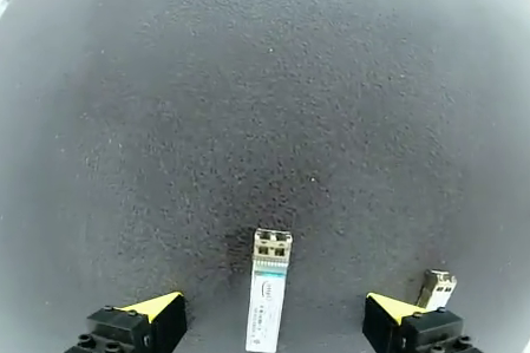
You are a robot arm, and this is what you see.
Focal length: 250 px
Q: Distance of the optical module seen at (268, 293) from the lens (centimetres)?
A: 9.7 cm
